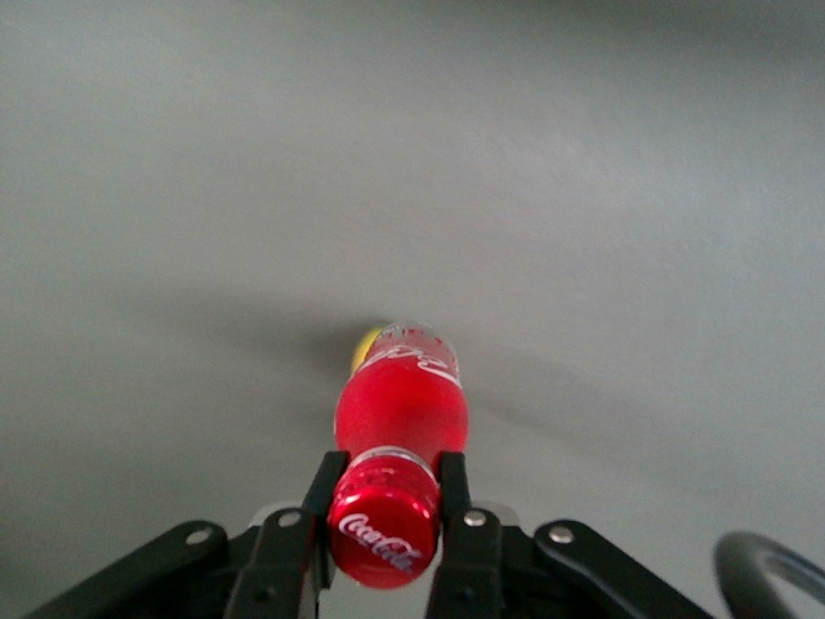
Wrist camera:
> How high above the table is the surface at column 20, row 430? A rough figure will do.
0 inches.
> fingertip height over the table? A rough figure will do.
9 inches.
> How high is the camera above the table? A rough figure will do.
15 inches.
